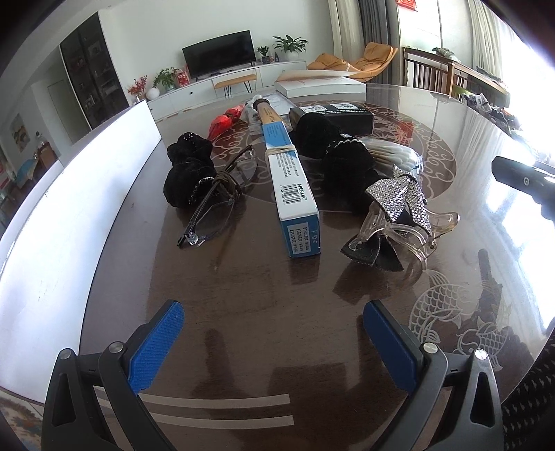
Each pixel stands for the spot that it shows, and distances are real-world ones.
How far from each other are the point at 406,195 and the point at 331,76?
54.4 centimetres

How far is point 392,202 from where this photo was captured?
9.1 cm

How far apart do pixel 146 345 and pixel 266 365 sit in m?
0.069

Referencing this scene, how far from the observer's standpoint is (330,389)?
0.307 ft

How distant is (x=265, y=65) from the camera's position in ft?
6.584

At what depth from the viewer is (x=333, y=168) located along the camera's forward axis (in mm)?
161

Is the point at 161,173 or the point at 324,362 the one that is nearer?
the point at 324,362

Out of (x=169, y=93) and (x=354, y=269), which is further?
(x=169, y=93)

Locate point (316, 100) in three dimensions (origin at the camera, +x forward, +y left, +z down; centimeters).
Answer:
(37.1, -9.2, -29.3)

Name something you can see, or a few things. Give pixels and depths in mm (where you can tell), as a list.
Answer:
- white open bin wall (87, 194)
- dark glossy table (243, 295): 138 mm
- black box (333, 116): 227 mm
- long blue-and-white box (293, 194): 127 mm

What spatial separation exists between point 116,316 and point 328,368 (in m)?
0.170

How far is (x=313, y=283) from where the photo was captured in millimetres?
136

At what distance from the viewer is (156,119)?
7.562 feet

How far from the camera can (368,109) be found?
12.53 inches

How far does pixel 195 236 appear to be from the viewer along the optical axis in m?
0.177

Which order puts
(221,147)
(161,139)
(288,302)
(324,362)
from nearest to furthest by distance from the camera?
(324,362) → (288,302) → (221,147) → (161,139)

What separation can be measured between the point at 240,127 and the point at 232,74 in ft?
8.486

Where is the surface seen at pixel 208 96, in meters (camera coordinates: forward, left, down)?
(2.211, 0.830, -1.864)
